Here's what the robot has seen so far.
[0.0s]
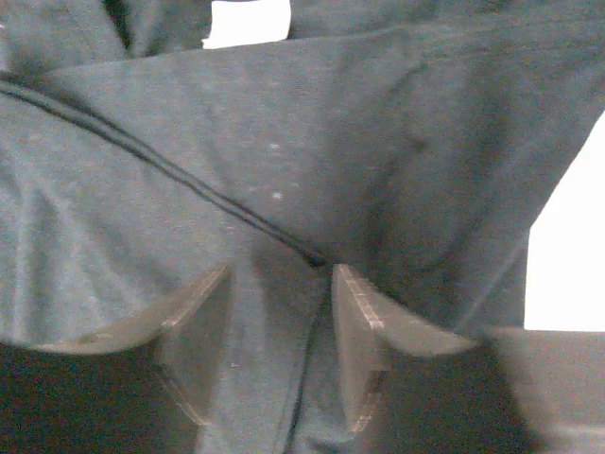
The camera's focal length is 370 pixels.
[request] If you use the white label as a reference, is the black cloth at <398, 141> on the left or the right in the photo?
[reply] Right
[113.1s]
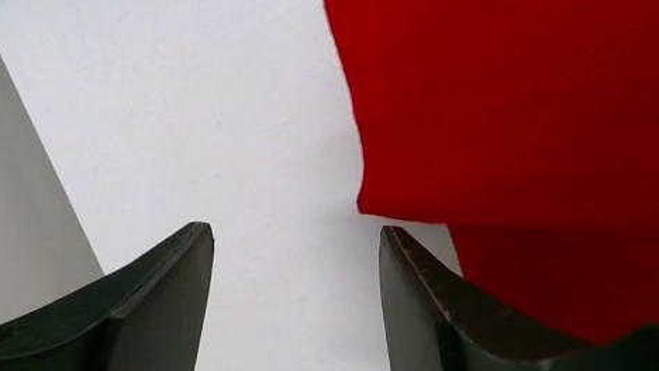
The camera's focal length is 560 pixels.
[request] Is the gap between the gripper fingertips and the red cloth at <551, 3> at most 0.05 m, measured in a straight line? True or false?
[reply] False
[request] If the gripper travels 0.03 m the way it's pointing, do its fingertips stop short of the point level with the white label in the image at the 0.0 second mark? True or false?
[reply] True
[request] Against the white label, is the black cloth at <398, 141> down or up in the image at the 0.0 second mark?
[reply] Down
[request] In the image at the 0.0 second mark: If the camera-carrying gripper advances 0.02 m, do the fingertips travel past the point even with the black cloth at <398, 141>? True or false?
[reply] False
